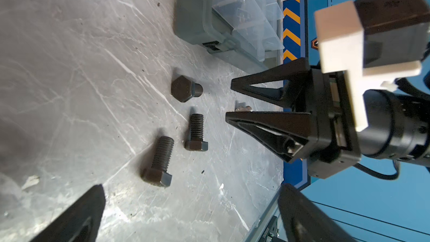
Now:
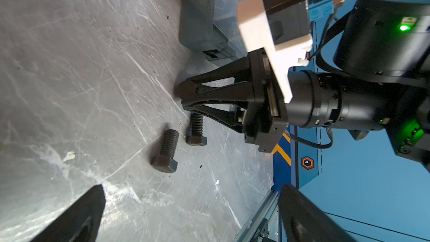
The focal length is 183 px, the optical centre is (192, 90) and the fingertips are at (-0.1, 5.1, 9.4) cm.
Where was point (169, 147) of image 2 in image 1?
[162, 158]
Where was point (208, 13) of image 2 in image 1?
out of view
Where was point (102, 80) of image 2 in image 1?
[72, 85]
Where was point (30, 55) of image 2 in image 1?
out of view
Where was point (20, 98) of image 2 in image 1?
out of view
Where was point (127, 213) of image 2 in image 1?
[113, 236]
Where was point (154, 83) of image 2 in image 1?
[143, 84]
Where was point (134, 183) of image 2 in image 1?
[120, 202]
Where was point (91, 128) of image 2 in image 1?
[60, 145]
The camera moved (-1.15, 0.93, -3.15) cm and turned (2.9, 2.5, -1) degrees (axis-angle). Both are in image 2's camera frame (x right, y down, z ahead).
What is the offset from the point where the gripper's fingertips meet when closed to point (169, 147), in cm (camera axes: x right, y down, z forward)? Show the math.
In image 1: (162, 158)
Lens distortion: small
Without the rotation = (162, 158) rotated by (-2.9, -2.5, 1) degrees = (152, 169)
Disparity in y = 169 - 147 = 22 px
Pixels from centre = 169 - 90 = 79 px
Depth = (focal length · move down - pixels from centre · move ahead) / disparity = (183 · 0.93 - 79 · (-3.15)) / 22 = (170.19 - (-248.85)) / 22 = 419.04 / 22 = 19.0 cm
Right of the camera ≈ -2.4 cm
Down from the camera ≈ 5.5 cm
Offset = (right, down, depth) - fingertips = (-2.4, 5.5, 19.0) - (-0.1, 5.1, 9.4) = (-2.3, 0.4, 9.6) cm
Would the fingertips close on that exact spot? no
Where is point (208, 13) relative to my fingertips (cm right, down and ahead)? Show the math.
In image 1: out of view, so can't triangulate
Depth by eye ≈ 20.6 cm
Right of the camera ≈ 1.8 cm
Down from the camera ≈ -8.2 cm
Offset = (right, down, depth) - fingertips = (1.8, -8.2, 20.6) - (-0.1, 5.1, 9.4) = (1.9, -13.3, 11.2) cm
Would the fingertips close on that exact spot? no
